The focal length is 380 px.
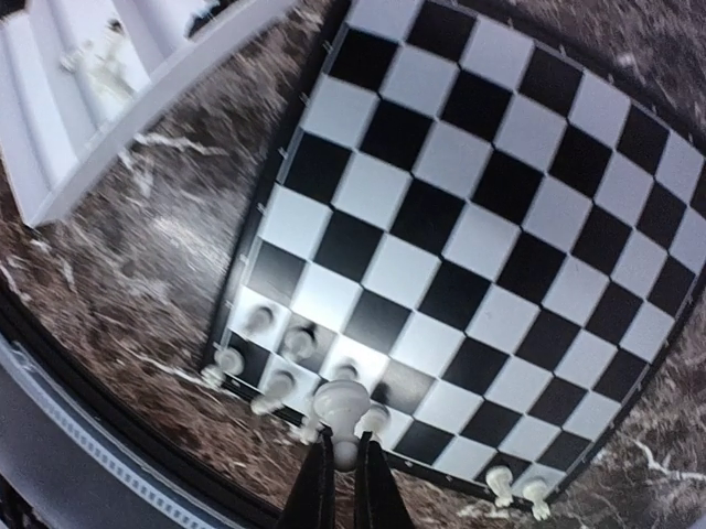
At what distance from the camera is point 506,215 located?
0.180 m

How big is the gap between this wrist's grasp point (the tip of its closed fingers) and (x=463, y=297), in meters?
0.124

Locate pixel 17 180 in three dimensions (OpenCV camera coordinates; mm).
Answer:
(-269, -70, 226)

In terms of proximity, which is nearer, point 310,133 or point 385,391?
point 310,133

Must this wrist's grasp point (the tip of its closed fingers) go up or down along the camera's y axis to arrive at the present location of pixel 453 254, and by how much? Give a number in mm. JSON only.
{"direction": "up", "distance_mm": 58}

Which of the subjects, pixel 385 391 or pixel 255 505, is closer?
pixel 385 391

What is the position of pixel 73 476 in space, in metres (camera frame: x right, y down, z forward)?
(-0.348, 0.273, 0.349)

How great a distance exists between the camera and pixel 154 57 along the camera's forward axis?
0.656ft

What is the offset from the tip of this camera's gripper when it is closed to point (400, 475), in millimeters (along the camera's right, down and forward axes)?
(43, 103, 154)

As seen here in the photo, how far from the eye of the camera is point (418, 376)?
0.209 meters

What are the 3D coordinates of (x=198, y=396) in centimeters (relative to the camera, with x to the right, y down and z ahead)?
(-11.2, 10.1, 26.7)

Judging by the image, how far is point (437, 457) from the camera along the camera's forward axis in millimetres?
220

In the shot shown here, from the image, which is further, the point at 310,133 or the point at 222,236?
the point at 222,236

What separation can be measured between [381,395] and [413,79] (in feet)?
0.581

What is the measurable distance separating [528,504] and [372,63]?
0.308m

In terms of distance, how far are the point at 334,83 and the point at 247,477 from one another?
0.987ft

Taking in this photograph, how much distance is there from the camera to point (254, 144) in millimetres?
215

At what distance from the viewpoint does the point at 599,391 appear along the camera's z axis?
0.190 m

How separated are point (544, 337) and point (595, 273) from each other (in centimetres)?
4.6

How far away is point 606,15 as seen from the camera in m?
0.154

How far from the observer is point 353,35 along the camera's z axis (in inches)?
6.87

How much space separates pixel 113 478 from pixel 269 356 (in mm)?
298

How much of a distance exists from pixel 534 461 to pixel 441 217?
0.176m

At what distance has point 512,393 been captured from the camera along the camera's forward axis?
201 mm

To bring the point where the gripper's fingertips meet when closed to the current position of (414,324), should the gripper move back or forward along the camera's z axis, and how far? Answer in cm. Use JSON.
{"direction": "forward", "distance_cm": 10.9}
